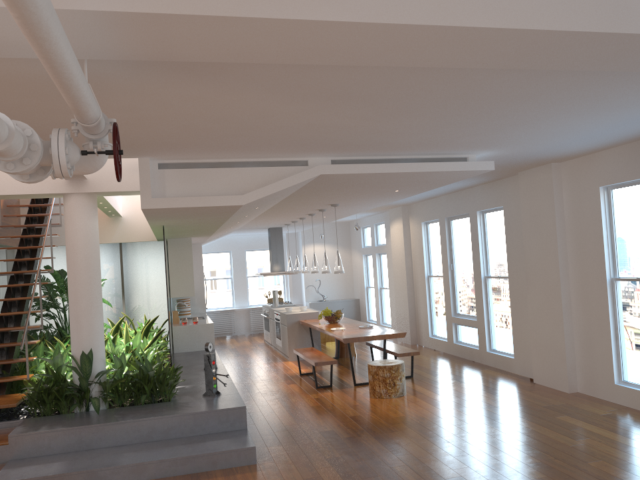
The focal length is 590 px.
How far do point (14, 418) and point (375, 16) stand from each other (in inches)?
217

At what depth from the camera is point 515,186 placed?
26.0ft

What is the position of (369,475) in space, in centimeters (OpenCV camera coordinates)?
(40, 187, 466)

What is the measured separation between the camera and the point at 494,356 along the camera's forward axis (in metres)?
8.64

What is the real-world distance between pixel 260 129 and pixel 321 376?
5.36 metres

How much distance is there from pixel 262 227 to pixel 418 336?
395 centimetres

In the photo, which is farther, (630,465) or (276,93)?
(630,465)

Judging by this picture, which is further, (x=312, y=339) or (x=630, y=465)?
(x=312, y=339)

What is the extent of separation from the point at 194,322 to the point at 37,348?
10.6 ft

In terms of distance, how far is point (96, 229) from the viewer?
6145 mm

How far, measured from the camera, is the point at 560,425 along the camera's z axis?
5.62m

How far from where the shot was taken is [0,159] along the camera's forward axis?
2303 millimetres

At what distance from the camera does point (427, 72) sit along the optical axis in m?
3.23

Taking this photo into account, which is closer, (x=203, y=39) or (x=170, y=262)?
(x=203, y=39)

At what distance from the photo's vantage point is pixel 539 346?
7.34m

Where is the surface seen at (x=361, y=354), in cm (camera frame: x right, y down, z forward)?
(76, 208, 1070)

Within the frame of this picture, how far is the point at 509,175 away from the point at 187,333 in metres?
5.66

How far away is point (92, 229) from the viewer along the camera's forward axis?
6088mm

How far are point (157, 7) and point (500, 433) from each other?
4.88 metres

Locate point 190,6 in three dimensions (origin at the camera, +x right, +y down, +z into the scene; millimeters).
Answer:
(-465, -835, 2125)

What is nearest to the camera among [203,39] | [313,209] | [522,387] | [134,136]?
[203,39]

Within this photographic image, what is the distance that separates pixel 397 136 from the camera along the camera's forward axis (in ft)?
16.0

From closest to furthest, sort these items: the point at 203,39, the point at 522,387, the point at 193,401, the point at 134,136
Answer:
the point at 203,39 < the point at 134,136 < the point at 193,401 < the point at 522,387
